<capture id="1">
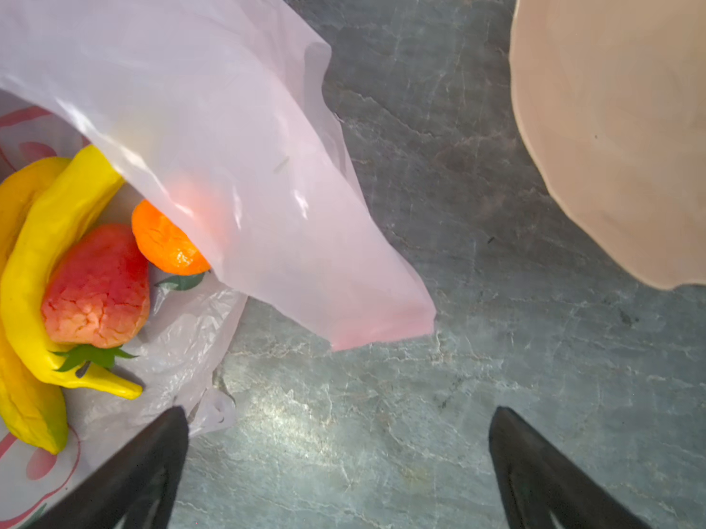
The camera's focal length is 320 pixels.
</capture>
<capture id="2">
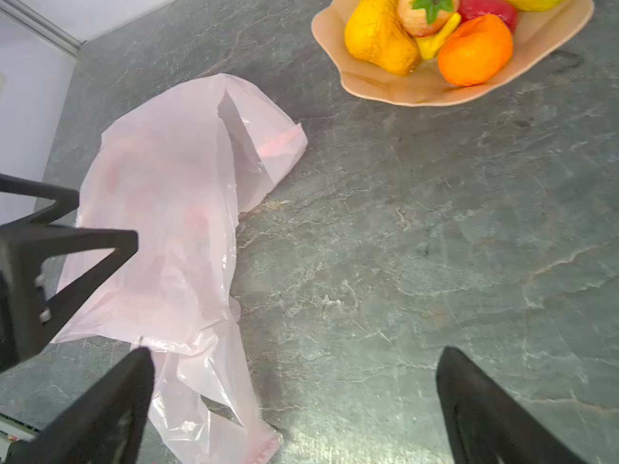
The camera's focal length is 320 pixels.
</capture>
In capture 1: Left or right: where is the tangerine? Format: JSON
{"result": "left"}
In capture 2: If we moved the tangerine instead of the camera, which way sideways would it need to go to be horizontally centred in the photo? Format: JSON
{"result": "left"}
